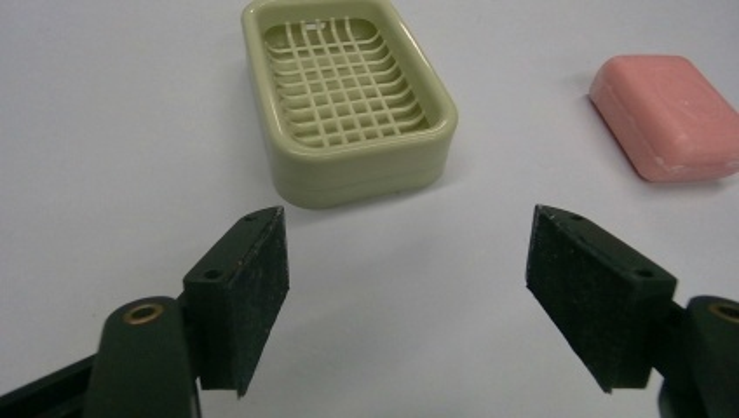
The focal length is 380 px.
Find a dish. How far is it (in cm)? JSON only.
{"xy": [349, 96], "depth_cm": 19.5}
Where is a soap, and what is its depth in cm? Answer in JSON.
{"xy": [668, 117], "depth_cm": 18.8}
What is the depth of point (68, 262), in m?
0.15
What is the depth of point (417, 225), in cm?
17.2
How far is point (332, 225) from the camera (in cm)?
16.8
